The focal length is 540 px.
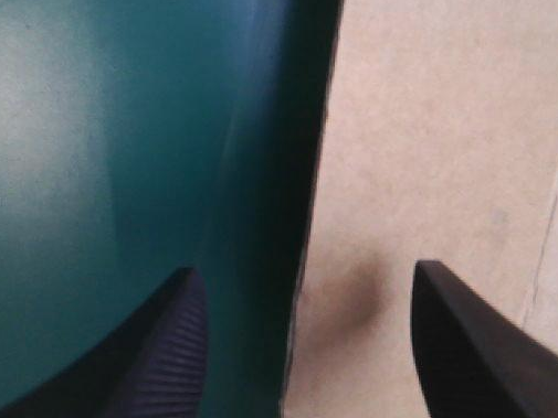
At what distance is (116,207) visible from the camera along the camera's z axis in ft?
0.472

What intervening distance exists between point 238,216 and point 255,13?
54 millimetres

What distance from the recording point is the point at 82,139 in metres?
0.138

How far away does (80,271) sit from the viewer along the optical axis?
0.147m

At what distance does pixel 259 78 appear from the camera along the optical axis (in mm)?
141

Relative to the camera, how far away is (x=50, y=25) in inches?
5.05

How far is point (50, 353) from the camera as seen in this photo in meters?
0.152

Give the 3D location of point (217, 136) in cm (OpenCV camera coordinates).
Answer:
(-1.6, -1.9, 14.3)

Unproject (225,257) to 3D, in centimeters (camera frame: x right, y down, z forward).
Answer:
(-1.5, 1.3, 15.4)

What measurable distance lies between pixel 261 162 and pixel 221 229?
0.022 m

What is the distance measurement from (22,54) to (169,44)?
0.110 feet

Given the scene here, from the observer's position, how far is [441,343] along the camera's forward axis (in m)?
0.100

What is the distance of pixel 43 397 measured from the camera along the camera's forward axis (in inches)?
2.95

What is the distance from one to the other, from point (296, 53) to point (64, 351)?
0.328ft

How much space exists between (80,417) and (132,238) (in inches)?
3.20

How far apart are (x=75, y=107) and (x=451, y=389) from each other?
104mm

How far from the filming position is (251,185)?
0.149 meters

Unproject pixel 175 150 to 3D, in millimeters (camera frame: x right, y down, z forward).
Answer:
(-27, -15, 142)
